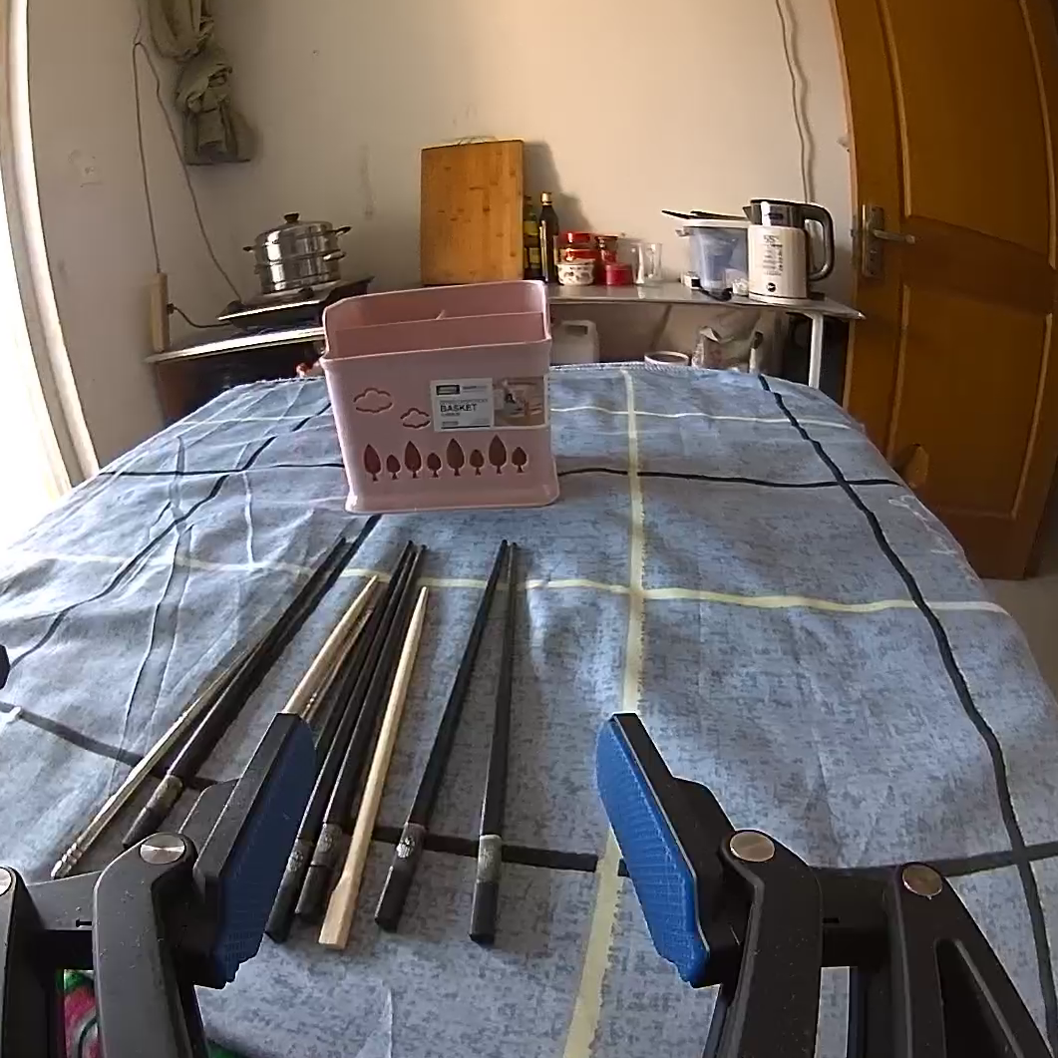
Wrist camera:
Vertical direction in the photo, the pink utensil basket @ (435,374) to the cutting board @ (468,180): up.
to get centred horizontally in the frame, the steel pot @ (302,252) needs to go right.
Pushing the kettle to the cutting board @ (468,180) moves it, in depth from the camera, farther
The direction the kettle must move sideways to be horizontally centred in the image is left.
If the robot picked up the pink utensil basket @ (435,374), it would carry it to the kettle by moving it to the right in the frame.
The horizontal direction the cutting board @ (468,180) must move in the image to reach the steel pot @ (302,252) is left.
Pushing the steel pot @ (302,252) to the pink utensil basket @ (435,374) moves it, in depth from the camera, closer
